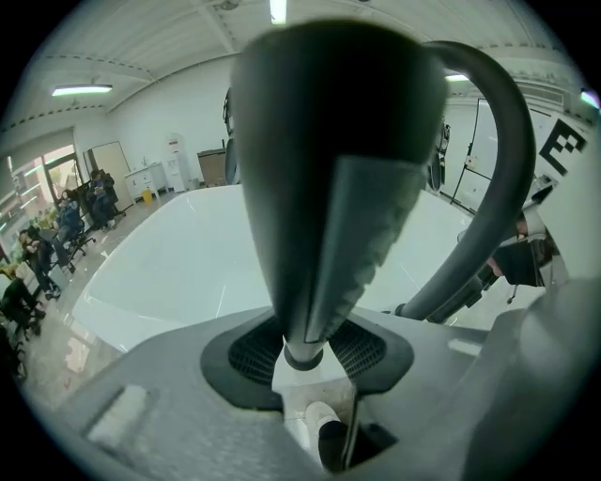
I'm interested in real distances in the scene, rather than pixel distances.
The Euclidean distance from the spot at pixel (221, 231) to the spot at pixel (262, 304) measures 0.428 metres.
In camera coordinates, the spot at pixel (262, 304) has a depth of 0.594 metres.
Measured point to point, the spot at pixel (431, 210) and the spot at pixel (216, 158) are 2.901 metres apart.
The spot at pixel (379, 292) and the spot at pixel (372, 307) are 0.105 metres apart.
